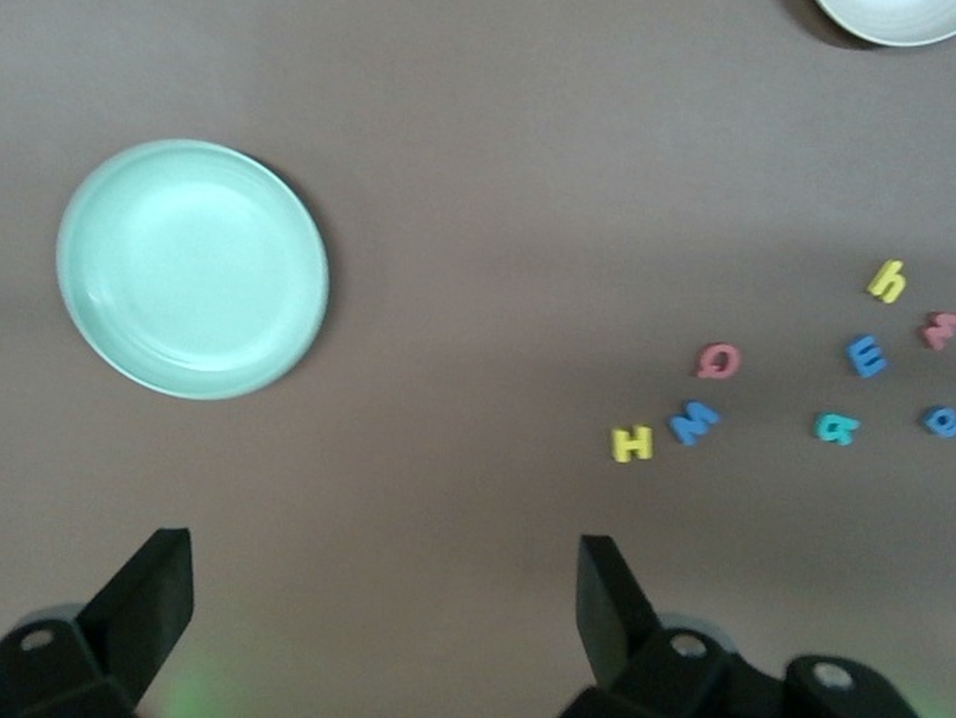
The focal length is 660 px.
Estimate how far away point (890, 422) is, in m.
0.612
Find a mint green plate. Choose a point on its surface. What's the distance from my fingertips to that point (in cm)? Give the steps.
Where the fingertips would meet: at (387, 567), depth ≈ 16.4 cm
Mint green plate: at (195, 270), depth ≈ 52.1 cm
Forward = object depth - fingertip depth = 52.1 - 16.4 = 35.7 cm
Right of the fingertips ≈ -17.5 cm
Down from the fingertips ≈ -10.1 cm
Straight-line distance = √(forward² + right² + down²) = √(35.7² + (-17.5)² + (-10.1)²) = 41.0 cm
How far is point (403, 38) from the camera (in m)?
0.494
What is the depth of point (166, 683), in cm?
62.1
